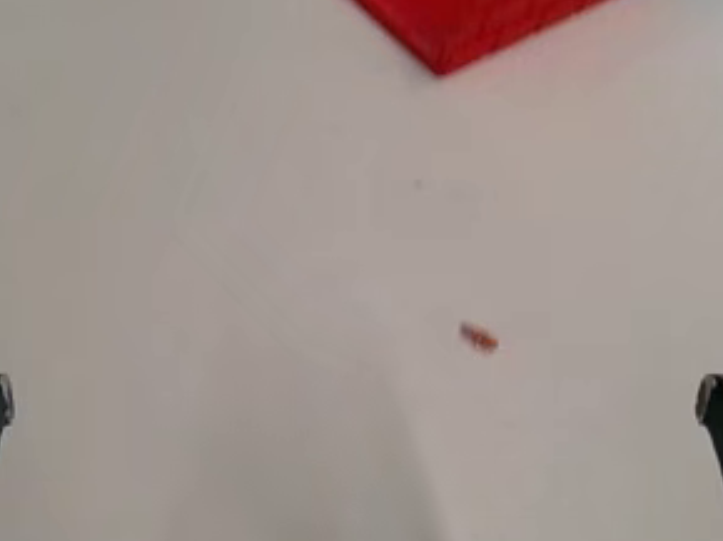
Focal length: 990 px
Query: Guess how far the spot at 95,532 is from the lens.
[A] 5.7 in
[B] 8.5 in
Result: [A]
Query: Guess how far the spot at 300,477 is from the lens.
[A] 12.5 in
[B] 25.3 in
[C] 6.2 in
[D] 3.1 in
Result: [C]
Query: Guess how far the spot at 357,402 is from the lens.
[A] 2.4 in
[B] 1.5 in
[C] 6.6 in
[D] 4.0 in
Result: [C]
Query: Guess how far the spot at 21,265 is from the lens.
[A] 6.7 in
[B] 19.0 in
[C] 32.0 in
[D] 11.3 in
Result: [A]
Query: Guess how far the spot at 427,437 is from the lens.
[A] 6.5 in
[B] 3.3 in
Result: [A]
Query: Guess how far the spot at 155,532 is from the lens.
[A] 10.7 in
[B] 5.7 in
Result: [B]
